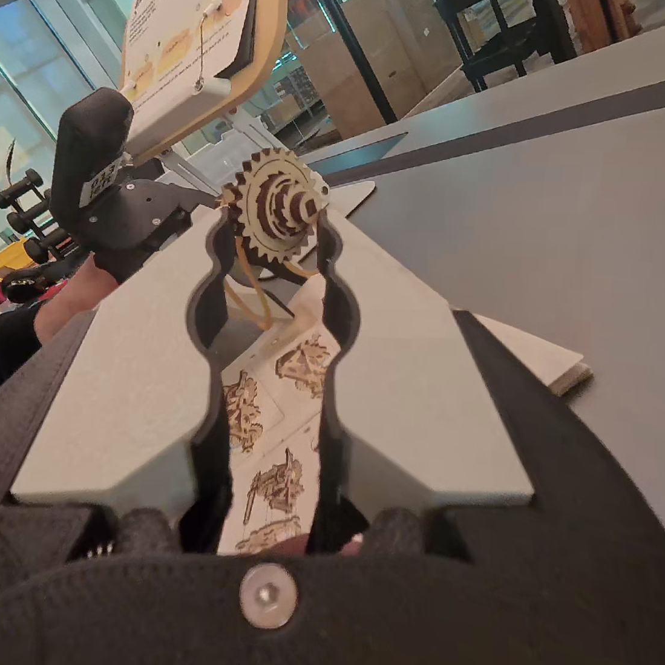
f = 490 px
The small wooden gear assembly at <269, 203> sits 134 mm from the camera.
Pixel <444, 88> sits 3587 mm from the camera.
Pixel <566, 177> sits 324 mm from the camera.
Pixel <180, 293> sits 94 mm from the camera.
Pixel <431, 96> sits 3588 mm from the camera.
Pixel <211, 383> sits 78 mm from the camera.
